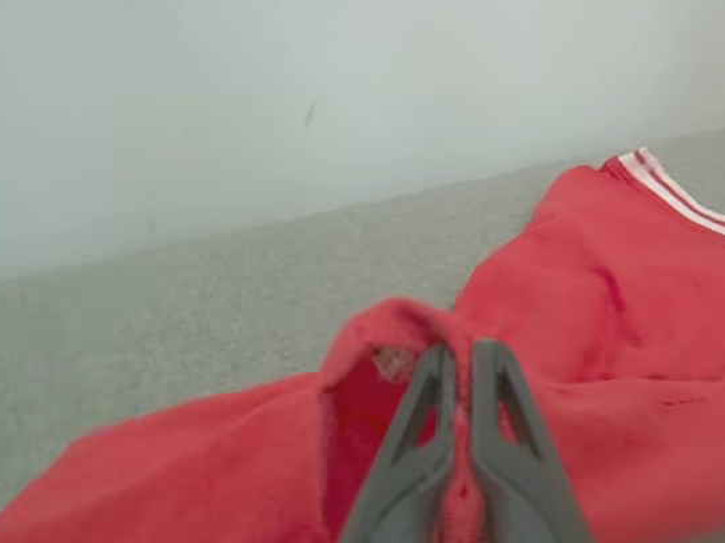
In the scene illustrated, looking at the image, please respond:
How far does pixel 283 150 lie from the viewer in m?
0.50

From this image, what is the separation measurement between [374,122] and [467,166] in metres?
0.10

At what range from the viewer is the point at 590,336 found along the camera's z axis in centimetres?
28.5

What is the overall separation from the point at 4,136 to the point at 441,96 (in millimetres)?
306

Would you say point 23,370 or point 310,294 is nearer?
point 23,370

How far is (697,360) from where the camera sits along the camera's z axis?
10.38 inches

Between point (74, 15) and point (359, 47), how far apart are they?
7.20 inches

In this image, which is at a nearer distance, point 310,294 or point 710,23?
point 310,294

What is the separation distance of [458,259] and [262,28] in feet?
0.69

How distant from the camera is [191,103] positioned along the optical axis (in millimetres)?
459

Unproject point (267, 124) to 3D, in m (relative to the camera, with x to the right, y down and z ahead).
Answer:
(-0.063, -0.103, 0.489)

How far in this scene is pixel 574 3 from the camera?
1.818 ft

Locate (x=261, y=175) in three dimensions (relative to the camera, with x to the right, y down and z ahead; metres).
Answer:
(-0.071, -0.070, 0.504)

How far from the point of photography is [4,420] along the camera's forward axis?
0.27m

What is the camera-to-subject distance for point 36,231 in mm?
452

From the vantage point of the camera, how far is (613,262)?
0.33m

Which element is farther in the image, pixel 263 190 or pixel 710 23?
pixel 710 23

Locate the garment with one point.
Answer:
(696,304)
